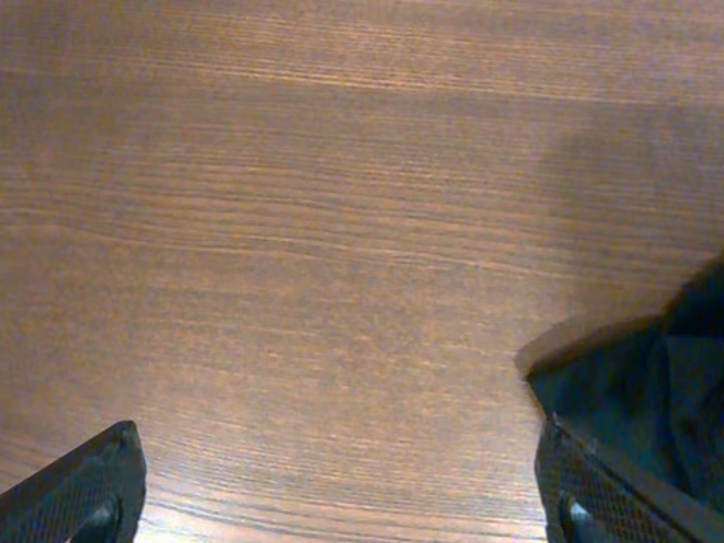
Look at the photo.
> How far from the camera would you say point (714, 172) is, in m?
Roughly 0.281 metres.
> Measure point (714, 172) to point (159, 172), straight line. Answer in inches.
Roughly 12.8 inches.
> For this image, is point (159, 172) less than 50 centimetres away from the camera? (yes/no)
Yes.
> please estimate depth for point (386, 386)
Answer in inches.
Roughly 11.3 inches.
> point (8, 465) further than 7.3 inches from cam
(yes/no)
Yes.
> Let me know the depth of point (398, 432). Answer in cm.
Roughly 28.5 centimetres.
